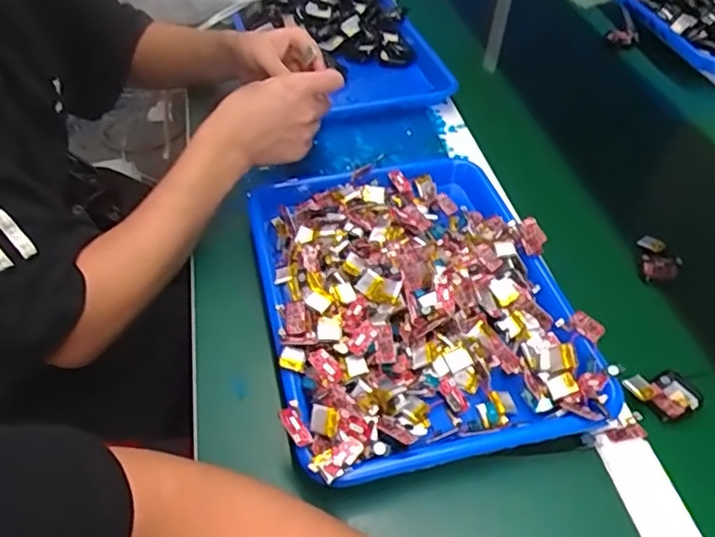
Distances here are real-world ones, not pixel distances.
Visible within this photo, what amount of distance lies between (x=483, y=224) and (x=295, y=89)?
218 millimetres

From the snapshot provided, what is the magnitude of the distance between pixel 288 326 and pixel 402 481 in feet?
0.479

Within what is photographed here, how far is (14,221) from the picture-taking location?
0.475 meters

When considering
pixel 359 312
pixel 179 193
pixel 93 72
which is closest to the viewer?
pixel 359 312

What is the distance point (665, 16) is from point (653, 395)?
0.673m

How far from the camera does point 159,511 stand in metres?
0.351

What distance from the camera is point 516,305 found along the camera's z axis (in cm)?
53.4

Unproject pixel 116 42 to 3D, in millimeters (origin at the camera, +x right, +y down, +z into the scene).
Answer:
(-285, -268, 739)

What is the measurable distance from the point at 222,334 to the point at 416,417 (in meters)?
0.288

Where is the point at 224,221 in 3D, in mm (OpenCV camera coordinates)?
(-138, -49, 647)

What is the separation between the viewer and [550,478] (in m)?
0.459

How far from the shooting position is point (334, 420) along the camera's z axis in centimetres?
43.4

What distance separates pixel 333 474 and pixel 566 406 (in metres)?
0.182

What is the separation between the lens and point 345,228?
0.583 meters

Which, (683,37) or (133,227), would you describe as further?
(683,37)

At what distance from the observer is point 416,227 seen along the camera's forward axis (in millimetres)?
567

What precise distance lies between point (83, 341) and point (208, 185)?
0.573 ft

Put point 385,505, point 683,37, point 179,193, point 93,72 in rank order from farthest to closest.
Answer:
point 683,37
point 93,72
point 179,193
point 385,505

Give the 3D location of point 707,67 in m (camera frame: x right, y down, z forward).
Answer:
(0.477, -0.274, 0.849)

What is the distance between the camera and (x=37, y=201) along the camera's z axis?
1.661ft

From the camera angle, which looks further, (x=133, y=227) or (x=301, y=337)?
(x=133, y=227)

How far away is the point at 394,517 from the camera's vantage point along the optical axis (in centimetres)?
45.3
